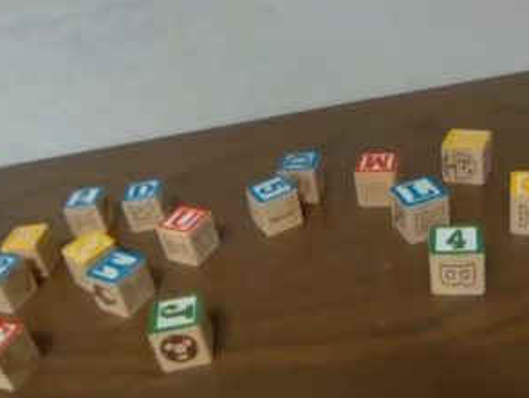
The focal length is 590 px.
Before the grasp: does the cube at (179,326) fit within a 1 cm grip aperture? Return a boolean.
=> false
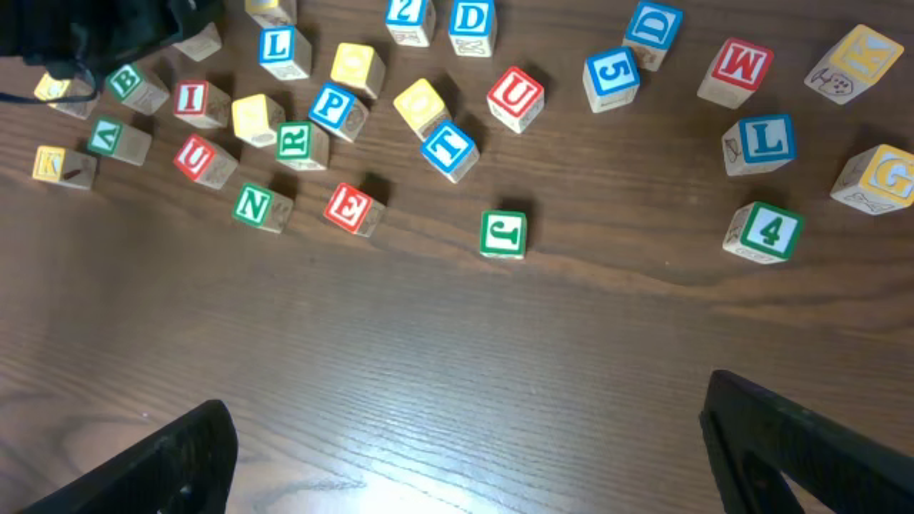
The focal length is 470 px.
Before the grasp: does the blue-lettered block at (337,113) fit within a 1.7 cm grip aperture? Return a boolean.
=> false
